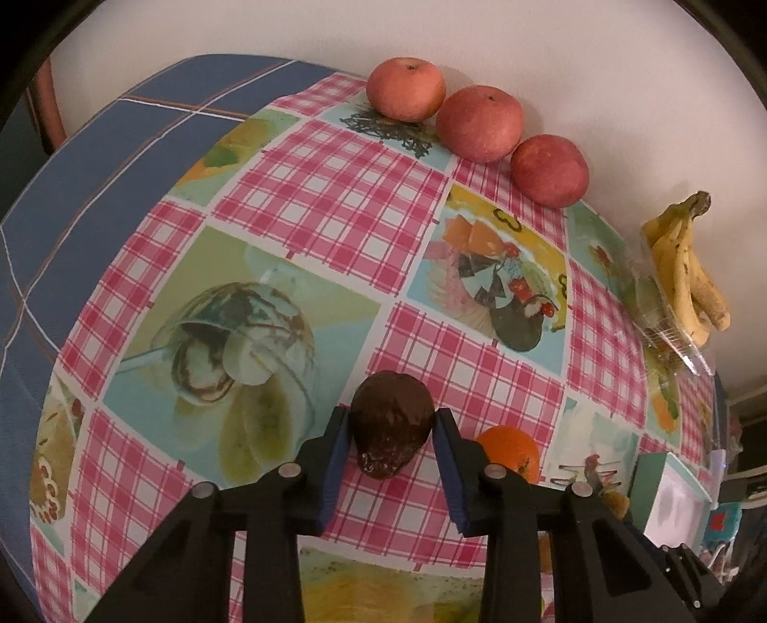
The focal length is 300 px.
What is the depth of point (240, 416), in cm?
11.6
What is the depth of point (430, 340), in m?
0.151
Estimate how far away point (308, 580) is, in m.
0.098
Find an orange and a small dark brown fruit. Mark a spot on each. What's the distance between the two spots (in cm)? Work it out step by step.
Orange: at (507, 446), depth ≈ 11.6 cm
Small dark brown fruit: at (392, 407), depth ≈ 10.3 cm
Difference in the image plane ≈ 5.6 cm
Depth difference = 11.6 − 10.3 = 1.3 cm
Total distance = √(difference in the image plane² + depth difference²) = √(5.6² + 1.3²) = 5.7 cm
